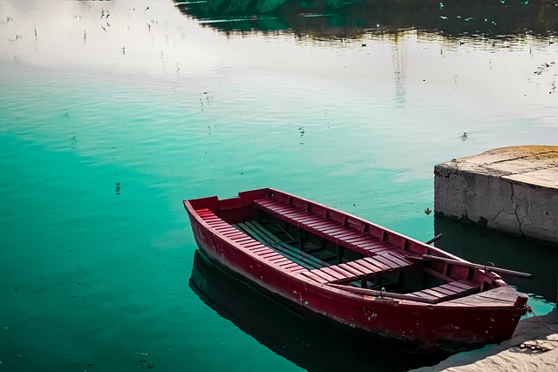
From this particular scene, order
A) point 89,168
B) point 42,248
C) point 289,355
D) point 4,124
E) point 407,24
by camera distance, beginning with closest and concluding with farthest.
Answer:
point 289,355, point 42,248, point 89,168, point 4,124, point 407,24

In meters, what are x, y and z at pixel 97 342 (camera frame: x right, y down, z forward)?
(-3.24, 2.80, 12.62)

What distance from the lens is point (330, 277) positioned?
1220 cm

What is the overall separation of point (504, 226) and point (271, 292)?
19.5ft

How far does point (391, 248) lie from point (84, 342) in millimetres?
5923

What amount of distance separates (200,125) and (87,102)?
840 cm

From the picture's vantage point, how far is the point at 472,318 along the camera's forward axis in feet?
33.7

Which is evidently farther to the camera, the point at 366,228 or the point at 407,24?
the point at 407,24

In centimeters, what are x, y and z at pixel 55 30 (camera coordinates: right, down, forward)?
(-2458, -1715, 7769)

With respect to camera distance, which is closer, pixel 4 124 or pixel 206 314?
pixel 206 314

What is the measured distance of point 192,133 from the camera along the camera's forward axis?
1114 inches

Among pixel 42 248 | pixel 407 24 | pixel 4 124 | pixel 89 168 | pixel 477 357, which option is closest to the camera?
pixel 477 357

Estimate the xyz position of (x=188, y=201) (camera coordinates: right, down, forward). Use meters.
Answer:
(-2.11, 0.37, 16.50)

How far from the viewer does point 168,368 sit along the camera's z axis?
463 inches

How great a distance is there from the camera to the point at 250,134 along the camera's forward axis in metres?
27.7

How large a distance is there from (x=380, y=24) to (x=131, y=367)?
6607cm

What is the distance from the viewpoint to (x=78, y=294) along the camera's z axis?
1462 centimetres

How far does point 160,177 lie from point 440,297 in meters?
13.1

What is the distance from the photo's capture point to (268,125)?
2916cm

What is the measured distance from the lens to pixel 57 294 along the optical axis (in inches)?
576

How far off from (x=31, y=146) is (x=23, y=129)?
3224mm

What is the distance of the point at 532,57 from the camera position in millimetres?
45000

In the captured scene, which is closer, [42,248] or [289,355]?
[289,355]
